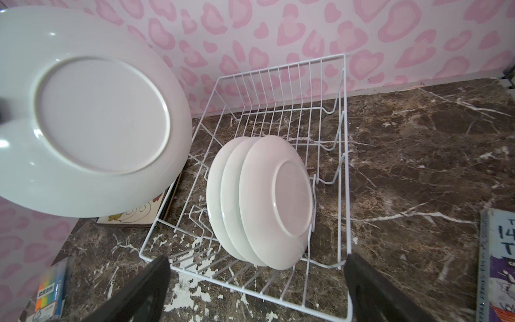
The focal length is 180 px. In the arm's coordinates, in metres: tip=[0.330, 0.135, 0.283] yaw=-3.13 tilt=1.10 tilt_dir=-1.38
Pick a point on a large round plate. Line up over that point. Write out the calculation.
Large round plate: at (95, 117)
Where the gripper would land: (307, 283)
Offset right in the image: about -0.154 m
Offset up in the image: about 0.123 m
Image right, in the arm's axes = (cos(yaw), sin(yaw)) = (cos(-3.13), sin(-3.13)) = (-1.000, -0.012)
Image up, in the arm's axes = (-sin(yaw), cos(yaw)) = (0.012, -1.000)
Move = offset right * image right + offset up * image up = -0.154 * (-1.000, -0.012) + 0.123 * (0.012, -1.000) = (0.155, -0.121) m
Target = tip + move = (0.330, 0.135) + (0.155, -0.121) = (0.485, 0.014) m
Distance to move = sqrt(0.155^2 + (-0.121)^2) = 0.197 m
Lined up already (within 0.02 m)? 0.197 >= 0.02, so no
